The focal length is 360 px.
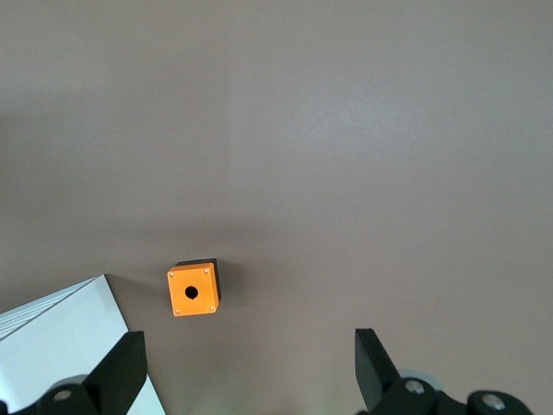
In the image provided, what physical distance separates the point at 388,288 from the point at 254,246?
253 mm

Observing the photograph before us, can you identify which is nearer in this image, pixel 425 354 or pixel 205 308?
pixel 205 308

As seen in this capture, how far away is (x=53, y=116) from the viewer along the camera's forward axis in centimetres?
61.7

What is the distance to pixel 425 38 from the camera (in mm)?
589

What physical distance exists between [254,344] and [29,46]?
65.9 cm

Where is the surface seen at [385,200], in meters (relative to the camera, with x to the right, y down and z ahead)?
(0.191, -0.012, 0.625)

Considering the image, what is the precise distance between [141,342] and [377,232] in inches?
21.27

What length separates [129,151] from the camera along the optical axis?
24.51 inches

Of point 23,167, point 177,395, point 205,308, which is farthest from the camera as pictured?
point 177,395

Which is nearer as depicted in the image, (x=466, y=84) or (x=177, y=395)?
(x=466, y=84)

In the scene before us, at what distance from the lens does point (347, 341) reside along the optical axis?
0.660 m

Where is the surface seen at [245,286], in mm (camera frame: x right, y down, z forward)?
(-56, 143, 650)

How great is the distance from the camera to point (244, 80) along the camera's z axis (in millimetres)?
604

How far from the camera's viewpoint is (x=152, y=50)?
0.600 meters

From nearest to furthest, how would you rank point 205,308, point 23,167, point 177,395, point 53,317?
1. point 53,317
2. point 205,308
3. point 23,167
4. point 177,395

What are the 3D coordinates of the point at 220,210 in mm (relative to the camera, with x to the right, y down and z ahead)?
(-99, 6, 633)

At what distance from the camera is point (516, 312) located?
2.120ft

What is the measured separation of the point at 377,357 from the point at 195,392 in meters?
0.661

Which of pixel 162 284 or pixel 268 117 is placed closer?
pixel 268 117

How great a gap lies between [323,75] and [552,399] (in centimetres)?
72.9

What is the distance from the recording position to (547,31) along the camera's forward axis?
583mm

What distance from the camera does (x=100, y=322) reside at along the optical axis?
22.97 inches

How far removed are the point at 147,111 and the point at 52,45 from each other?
196 millimetres
